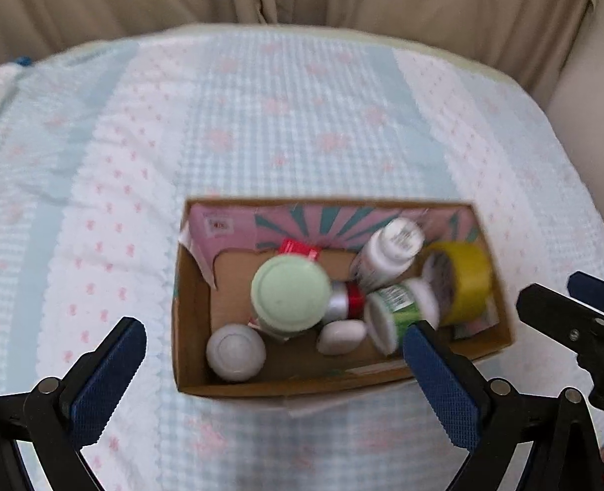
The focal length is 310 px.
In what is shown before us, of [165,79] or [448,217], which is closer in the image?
[448,217]

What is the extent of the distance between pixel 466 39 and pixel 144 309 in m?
1.011

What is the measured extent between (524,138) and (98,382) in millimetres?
814

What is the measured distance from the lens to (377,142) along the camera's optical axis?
463 millimetres

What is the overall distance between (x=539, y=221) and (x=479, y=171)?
0.158 m

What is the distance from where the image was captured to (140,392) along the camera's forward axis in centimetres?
26.7

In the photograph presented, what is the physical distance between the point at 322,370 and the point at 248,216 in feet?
0.580

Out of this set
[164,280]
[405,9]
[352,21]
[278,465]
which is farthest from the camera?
[352,21]

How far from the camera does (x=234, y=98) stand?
473 millimetres

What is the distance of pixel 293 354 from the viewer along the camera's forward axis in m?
0.310

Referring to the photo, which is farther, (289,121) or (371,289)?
(289,121)

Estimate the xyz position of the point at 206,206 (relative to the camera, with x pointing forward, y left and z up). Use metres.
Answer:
(0.276, 0.089, 0.036)

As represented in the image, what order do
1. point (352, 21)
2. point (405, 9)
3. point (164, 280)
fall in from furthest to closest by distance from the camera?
point (352, 21)
point (405, 9)
point (164, 280)

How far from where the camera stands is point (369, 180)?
42.9cm

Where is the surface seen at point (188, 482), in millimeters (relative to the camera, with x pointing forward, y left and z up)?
(231, 111, -249)

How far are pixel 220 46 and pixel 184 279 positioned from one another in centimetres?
55.2

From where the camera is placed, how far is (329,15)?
26.71 inches

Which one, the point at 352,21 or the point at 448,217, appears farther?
the point at 352,21

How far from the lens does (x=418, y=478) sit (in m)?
0.256

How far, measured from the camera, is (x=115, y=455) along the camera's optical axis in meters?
0.227

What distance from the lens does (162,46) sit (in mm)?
537

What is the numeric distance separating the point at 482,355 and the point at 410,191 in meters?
0.263

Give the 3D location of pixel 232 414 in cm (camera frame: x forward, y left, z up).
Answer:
(27.4, 6.8, -17.4)
